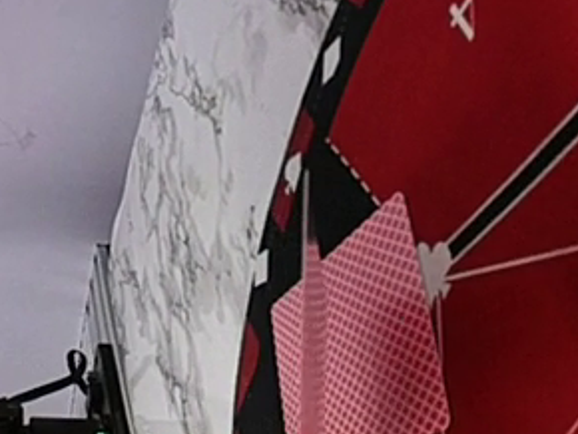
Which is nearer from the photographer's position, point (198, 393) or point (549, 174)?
point (549, 174)

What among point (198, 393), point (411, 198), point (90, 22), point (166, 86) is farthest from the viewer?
point (90, 22)

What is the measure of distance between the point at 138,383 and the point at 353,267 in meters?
0.29

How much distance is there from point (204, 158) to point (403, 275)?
19.5 cm

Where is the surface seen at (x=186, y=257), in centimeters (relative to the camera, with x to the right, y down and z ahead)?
(-5.4, 2.2, 36.0)

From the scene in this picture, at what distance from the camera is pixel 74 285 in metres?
0.66

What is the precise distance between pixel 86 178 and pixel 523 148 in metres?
0.51

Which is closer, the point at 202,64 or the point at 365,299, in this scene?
the point at 365,299

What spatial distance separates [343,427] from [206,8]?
10.43 inches

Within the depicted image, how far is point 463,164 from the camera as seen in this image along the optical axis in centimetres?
15.6

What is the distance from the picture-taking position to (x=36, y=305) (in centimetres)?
66.4

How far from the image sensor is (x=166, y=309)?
1.285 ft

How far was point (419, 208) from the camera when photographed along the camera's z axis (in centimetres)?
17.1

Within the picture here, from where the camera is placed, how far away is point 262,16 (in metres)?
0.29

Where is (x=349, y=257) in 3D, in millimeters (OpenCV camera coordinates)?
(18, 12, 200)

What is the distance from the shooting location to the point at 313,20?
0.24 meters

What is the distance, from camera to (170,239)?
0.40 m

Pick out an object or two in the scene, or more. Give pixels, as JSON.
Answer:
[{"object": "single card", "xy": [313, 377]}]
